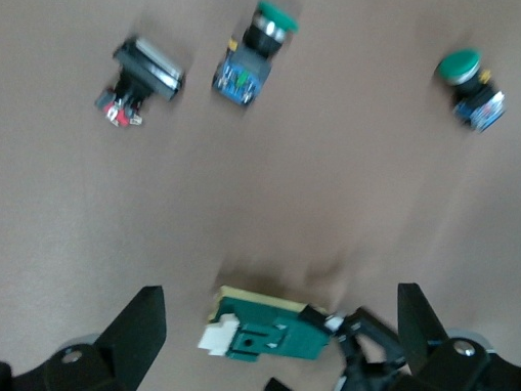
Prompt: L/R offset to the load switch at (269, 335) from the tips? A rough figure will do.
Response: Left: 2 centimeters.

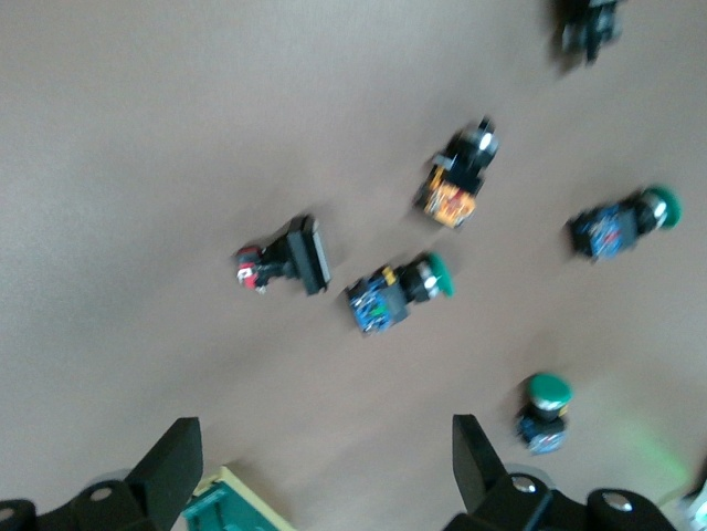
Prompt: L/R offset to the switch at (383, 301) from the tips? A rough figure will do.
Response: Right: 3 centimeters.

